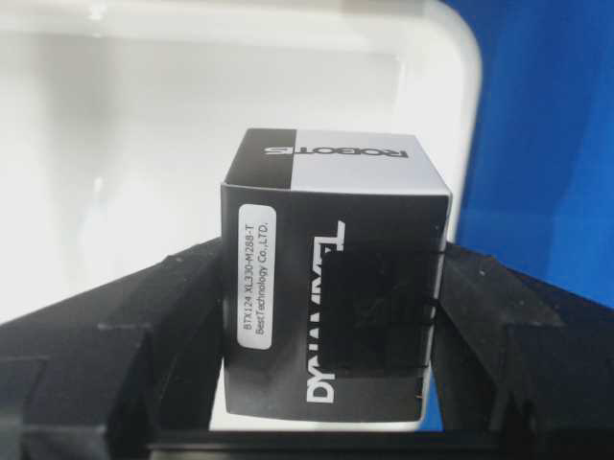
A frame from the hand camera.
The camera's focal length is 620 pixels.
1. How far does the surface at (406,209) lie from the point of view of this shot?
12.3 centimetres.
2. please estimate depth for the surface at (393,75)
27.1 centimetres.
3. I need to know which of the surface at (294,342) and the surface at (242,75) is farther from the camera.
The surface at (242,75).
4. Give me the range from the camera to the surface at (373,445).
7.5 centimetres.
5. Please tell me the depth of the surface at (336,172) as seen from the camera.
13.3 centimetres.
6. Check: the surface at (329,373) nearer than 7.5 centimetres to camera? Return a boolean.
False
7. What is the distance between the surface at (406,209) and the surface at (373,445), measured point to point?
5.8 centimetres.
